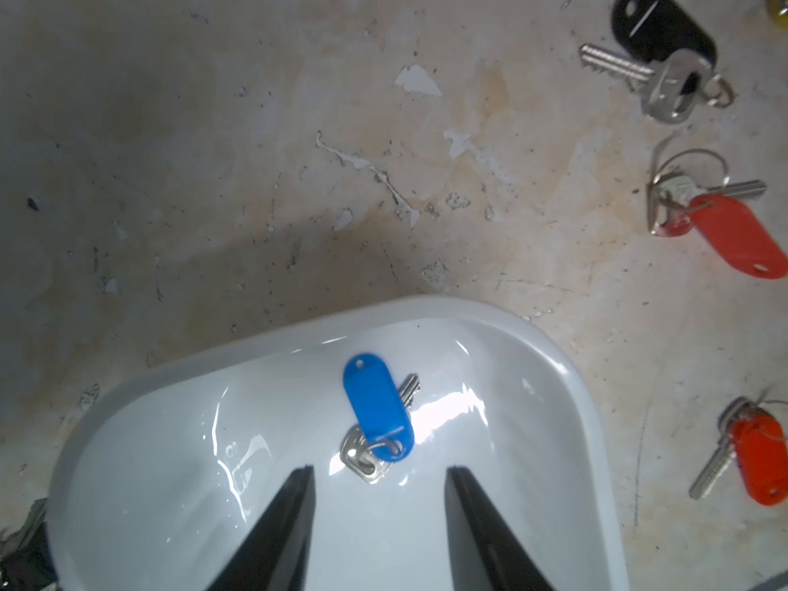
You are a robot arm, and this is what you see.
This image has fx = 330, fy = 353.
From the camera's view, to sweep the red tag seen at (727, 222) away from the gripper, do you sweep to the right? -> yes
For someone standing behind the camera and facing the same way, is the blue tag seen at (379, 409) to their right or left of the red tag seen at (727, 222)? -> left
